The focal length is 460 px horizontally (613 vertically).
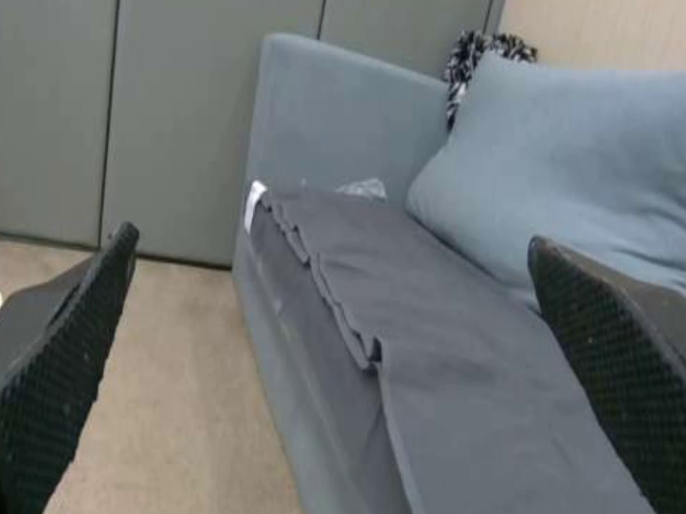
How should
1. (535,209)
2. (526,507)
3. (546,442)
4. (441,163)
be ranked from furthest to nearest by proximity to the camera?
1. (441,163)
2. (535,209)
3. (546,442)
4. (526,507)

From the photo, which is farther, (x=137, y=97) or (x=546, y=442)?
(x=137, y=97)

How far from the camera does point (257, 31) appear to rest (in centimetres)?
129.2

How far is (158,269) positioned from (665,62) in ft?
4.242

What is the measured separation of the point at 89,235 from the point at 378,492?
3.682 ft

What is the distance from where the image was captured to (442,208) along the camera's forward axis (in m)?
1.052

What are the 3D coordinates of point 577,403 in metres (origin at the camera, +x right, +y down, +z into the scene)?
(0.274, 0.130, 0.568)

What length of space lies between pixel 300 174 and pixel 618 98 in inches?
27.90

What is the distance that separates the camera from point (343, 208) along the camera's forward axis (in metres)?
1.030

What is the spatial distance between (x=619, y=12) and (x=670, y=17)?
0.129 meters

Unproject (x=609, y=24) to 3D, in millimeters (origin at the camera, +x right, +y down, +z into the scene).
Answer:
(652, -430, 1197)

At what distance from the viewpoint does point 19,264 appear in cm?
108.5

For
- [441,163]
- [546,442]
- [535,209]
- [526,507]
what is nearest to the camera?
[526,507]

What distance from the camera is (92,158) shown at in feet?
3.957

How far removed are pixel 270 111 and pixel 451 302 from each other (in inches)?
26.59

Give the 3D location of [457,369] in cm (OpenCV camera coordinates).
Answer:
(12.4, 9.3, 52.0)

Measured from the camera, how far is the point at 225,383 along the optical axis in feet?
3.097

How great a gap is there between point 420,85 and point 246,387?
2.575 ft

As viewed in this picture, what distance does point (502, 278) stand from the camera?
87.1cm

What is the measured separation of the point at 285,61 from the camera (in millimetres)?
1169

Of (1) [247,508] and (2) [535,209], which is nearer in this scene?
(1) [247,508]

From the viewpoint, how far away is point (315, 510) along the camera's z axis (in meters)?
0.686

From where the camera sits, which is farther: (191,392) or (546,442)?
(191,392)
